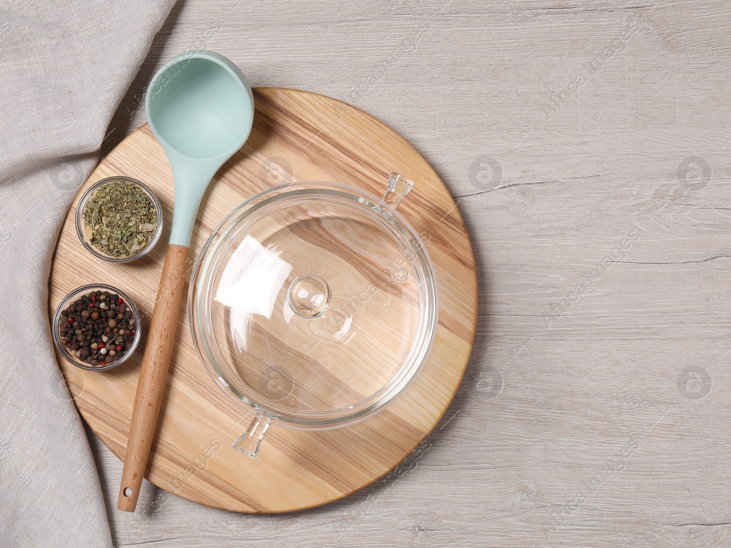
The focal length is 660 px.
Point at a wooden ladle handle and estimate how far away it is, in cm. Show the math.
Position in the image: (152, 374)
Opposite edges: (124, 510), (180, 246)
Span in pixels = √((180 − 124)² + (510 − 246)²) = 270 px
Real span ≈ 17.9 cm
Distance from the camera = focal length × real span ÷ span in pixels = 660 × 17.9 ÷ 270 = 43.8 cm
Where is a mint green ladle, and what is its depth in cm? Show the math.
Position in the image: (194, 154)
Opposite edges: (130, 508), (210, 54)
Span in pixels = √((210 − 130)² + (508 − 54)²) = 461 px
Real span ≈ 31.2 cm
Distance from the camera = focal length × real span ÷ span in pixels = 660 × 31.2 ÷ 461 = 44.7 cm
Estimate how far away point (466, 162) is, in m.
0.507
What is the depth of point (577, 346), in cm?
51.6
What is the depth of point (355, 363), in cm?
43.1
